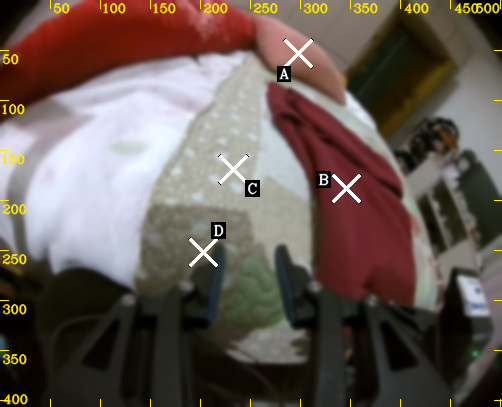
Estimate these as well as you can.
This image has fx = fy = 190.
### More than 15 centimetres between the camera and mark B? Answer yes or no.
yes

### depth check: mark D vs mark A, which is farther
Mark A is farther.

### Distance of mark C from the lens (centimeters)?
Around 20.8 centimetres.

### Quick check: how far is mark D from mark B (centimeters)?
They're about 23.5 centimetres apart.

